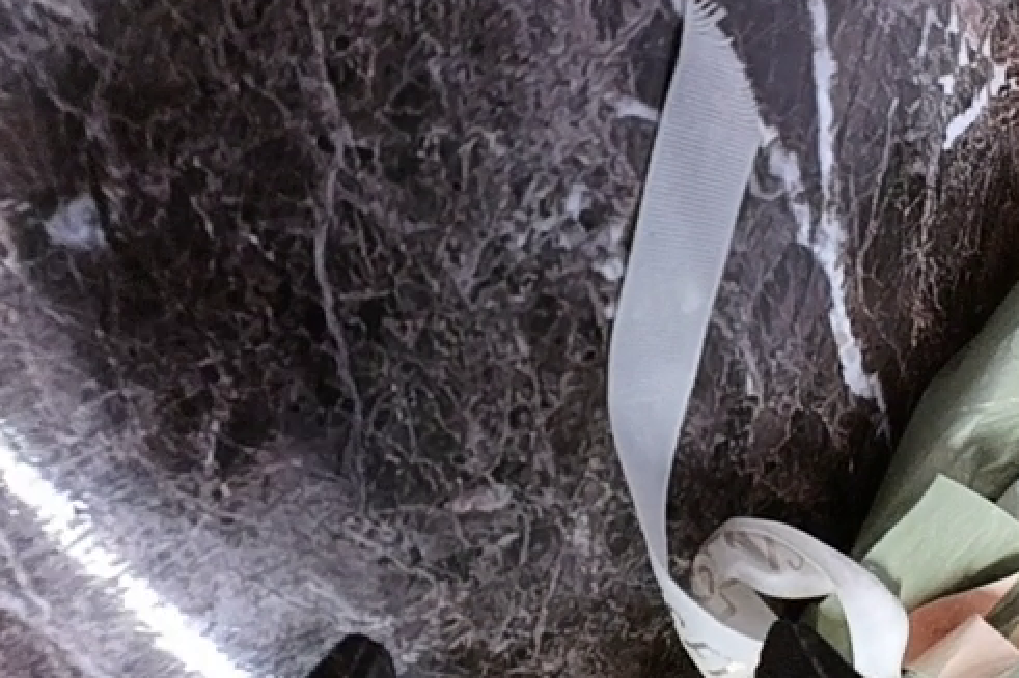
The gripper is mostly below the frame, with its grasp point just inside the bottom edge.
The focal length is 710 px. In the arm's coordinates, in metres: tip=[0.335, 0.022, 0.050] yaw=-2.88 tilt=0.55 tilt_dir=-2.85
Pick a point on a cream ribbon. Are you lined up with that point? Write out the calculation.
Cream ribbon: at (708, 142)
Where the gripper would land: (459, 513)
Gap right in the image ≈ 0.054 m
Gap up in the image ≈ 0.061 m
Image right, in the arm's axes = (cos(yaw), sin(yaw)) = (cos(-2.88), sin(-2.88)) = (-0.966, -0.259)
Image up, in the arm's axes = (-sin(yaw), cos(yaw)) = (0.259, -0.966)
Move = gap right · image right + gap up · image up = 0.054 · (-0.966, -0.259) + 0.061 · (0.259, -0.966) = (-0.036, -0.073) m
Goal = tip + move = (0.335, 0.022) + (-0.036, -0.073) = (0.299, -0.051) m
Distance to move = √((-0.036)² + (-0.073)²) = 0.081 m
Lined up (within 0.02 m)? 0.081 ≥ 0.02, so no
